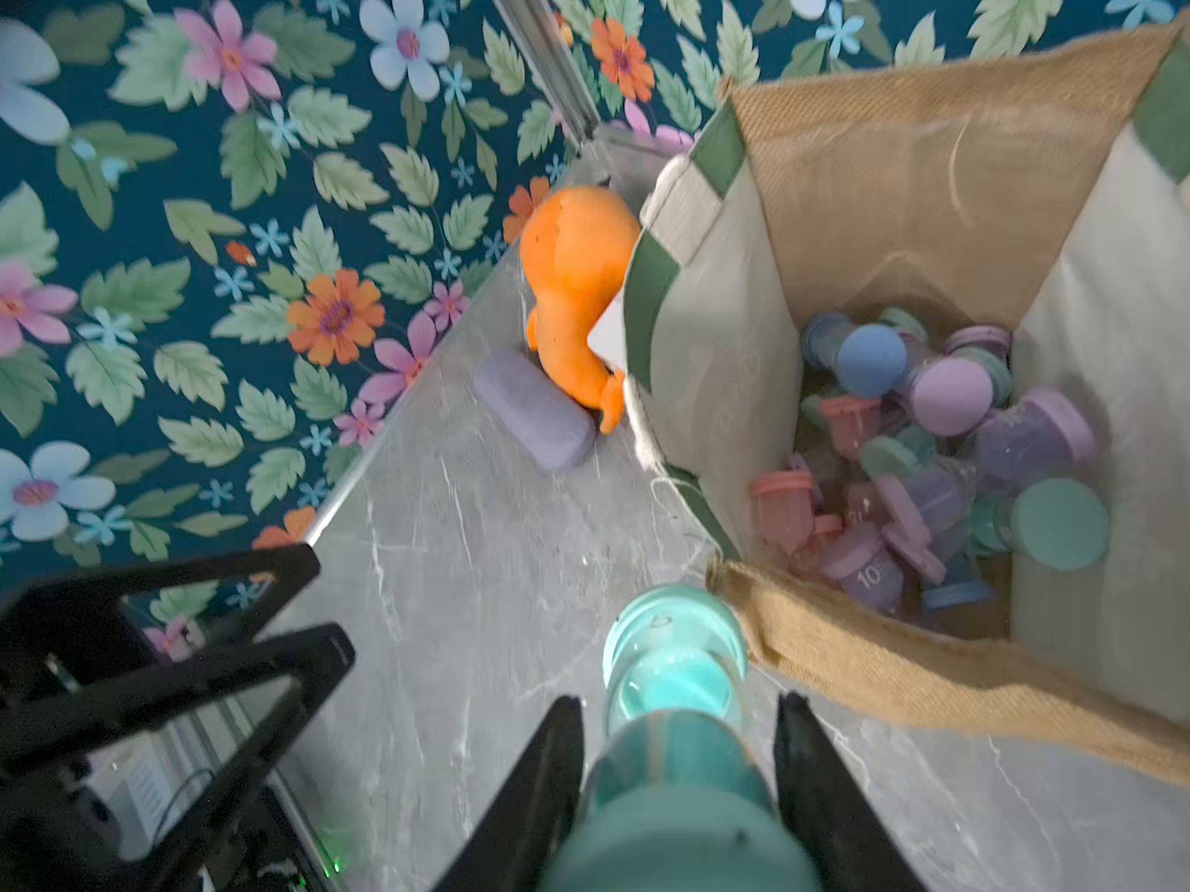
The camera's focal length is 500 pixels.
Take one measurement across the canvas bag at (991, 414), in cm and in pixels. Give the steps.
True span ≈ 23.4 cm
Edge pixels: (991, 60), (991, 735)
Apparent span = 735 - 60 = 675 px
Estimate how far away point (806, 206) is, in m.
0.27
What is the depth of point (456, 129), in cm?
57.0
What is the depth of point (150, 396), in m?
0.46
